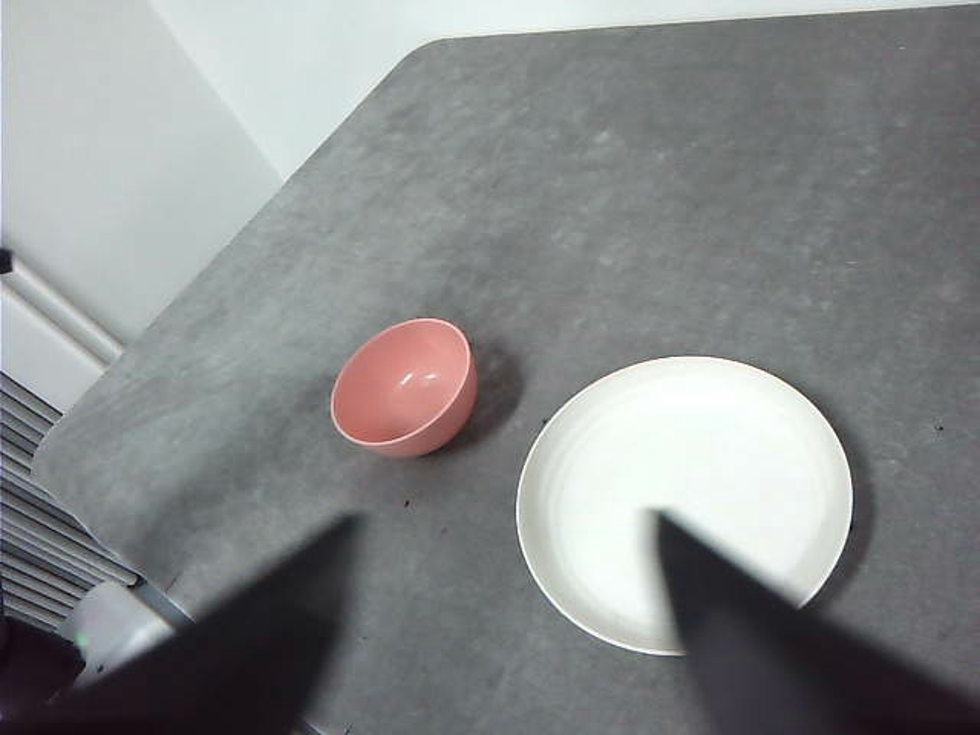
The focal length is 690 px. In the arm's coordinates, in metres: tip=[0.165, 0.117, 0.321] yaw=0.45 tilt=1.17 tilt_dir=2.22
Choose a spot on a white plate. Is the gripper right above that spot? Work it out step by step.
White plate: pixel (709, 440)
Going straight down, the gripper lands: below the image
Offset right in the image: about 0.021 m
Offset up in the image: about 0.218 m
Image right, in the arm's axes = (cos(yaw), sin(yaw)) = (cos(0.45), sin(0.45)) = (0.900, 0.435)
Image up, in the arm's axes = (-sin(yaw), cos(yaw)) = (-0.435, 0.900)
Move = offset right * image right + offset up * image up = 0.021 * (0.900, 0.435) + 0.218 * (-0.435, 0.900) = (-0.076, 0.205) m
New position = tip + move = (0.165, 0.117) + (-0.076, 0.205) = (0.089, 0.322) m
Distance to move = sqrt((-0.076)^2 + 0.205^2) = 0.219 m
Lined up (within 0.02 m)? 0.219 >= 0.02, so no
